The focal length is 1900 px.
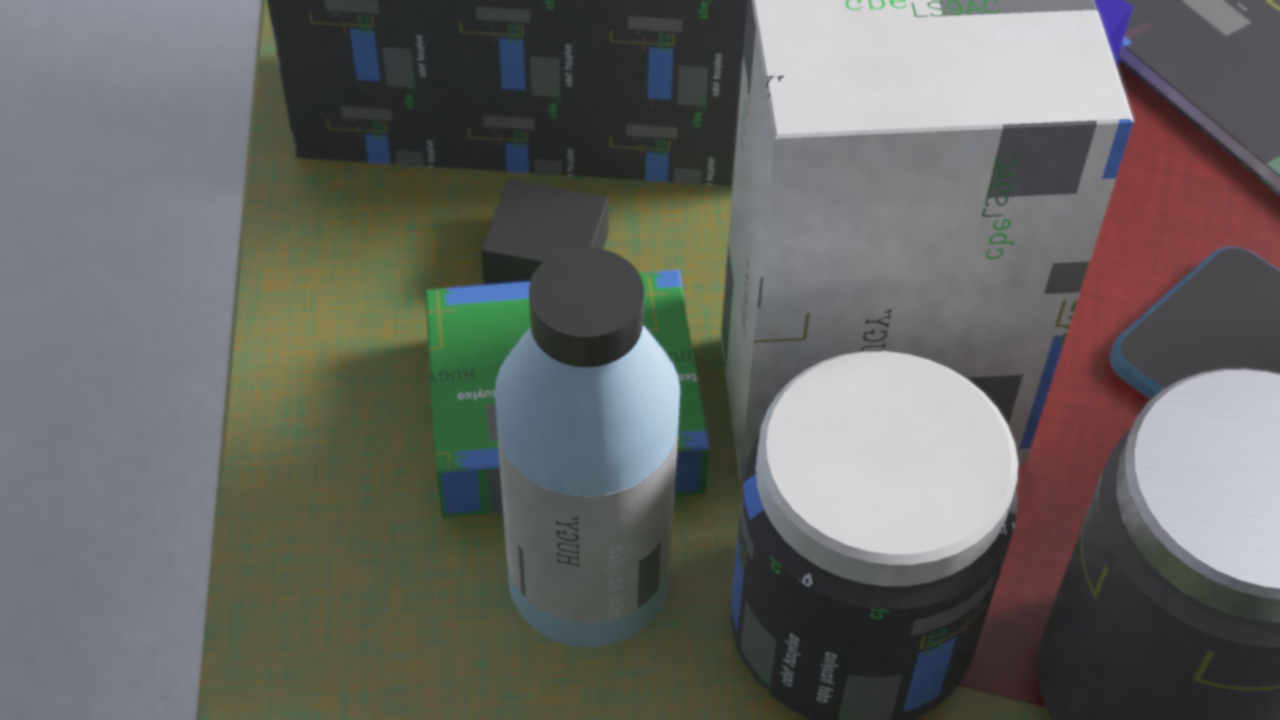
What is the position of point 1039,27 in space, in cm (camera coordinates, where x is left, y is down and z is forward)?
(-11.0, -9.2, 52.6)

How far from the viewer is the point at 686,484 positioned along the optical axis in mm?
618

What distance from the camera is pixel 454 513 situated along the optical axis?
0.62 m

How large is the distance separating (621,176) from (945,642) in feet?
0.80

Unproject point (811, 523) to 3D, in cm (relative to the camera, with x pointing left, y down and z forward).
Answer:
(-4.5, 4.3, 50.4)

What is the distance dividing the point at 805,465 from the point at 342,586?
0.17 metres

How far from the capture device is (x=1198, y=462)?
1.618 ft

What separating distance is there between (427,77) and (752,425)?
0.18m

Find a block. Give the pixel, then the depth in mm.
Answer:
(539, 229), 668 mm

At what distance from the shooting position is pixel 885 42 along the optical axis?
1.711 ft

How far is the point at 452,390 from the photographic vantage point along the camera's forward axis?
615 mm

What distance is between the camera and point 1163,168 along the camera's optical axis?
717 millimetres

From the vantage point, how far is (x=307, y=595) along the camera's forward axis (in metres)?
0.60

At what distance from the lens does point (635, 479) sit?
52.3cm

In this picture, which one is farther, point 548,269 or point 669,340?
point 669,340

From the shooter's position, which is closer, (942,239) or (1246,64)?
(942,239)

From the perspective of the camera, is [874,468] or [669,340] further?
[669,340]

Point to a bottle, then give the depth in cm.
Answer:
[587, 453], 51.0 cm

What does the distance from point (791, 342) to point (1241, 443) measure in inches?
5.37
